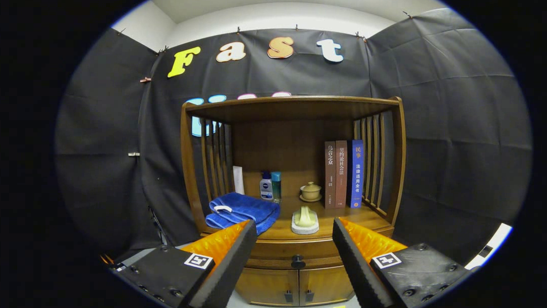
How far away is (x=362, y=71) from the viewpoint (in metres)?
1.026

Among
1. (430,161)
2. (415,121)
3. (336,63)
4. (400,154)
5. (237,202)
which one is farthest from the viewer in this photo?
(336,63)

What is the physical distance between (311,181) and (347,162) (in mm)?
214

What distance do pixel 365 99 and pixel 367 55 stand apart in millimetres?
1209

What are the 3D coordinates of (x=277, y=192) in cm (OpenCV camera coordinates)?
(1.4, 17.1, 63.3)

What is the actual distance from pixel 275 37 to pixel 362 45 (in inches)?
30.56

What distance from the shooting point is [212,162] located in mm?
520

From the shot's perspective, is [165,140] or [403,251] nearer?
[403,251]

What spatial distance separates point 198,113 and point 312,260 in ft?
1.802

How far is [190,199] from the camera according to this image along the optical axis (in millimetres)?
376

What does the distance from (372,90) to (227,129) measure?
3.618 ft

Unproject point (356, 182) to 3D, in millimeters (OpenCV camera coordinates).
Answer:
(272, 109, 491)

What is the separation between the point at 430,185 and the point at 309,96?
86.4 centimetres

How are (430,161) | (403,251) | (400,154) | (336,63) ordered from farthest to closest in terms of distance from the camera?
1. (336,63)
2. (430,161)
3. (400,154)
4. (403,251)

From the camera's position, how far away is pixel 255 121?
2.175 feet

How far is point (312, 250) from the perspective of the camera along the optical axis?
34.2 centimetres

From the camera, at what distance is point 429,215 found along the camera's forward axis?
1.770 feet

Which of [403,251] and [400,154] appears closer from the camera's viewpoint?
[403,251]

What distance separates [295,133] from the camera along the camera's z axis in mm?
687

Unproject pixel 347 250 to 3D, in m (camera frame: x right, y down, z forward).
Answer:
(0.047, 0.076, 0.085)

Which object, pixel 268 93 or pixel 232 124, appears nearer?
pixel 232 124

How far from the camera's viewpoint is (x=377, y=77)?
95.2 cm

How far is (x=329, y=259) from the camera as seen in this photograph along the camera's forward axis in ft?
1.105
